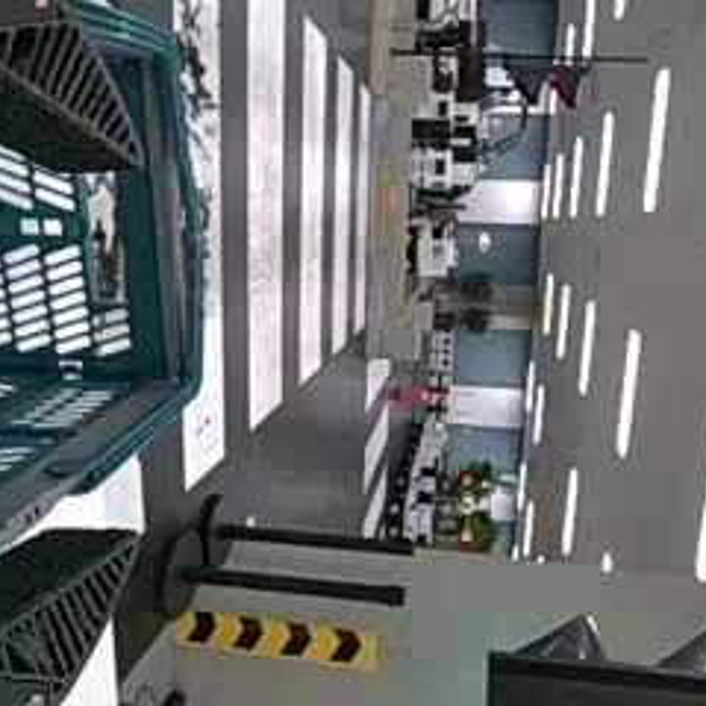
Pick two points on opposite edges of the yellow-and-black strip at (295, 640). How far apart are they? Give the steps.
Actual size ≈ 78.8 cm
Edge pixels: (175, 623), (376, 653)
Size in the image = √((376 - 175)² + (653 - 623)²) = 203 px
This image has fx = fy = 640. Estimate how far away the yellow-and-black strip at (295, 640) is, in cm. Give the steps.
Distance = focal length · actual size / size in the image = 640 · 78.8 / 203 = 248.4 cm
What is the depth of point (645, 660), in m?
2.323
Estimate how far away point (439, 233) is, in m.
9.095
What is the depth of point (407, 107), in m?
7.409
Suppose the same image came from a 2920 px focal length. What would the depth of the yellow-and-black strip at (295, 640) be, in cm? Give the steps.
Distance = focal length · actual size / size in the image = 2920 · 78.8 / 203 = 1133.5 cm
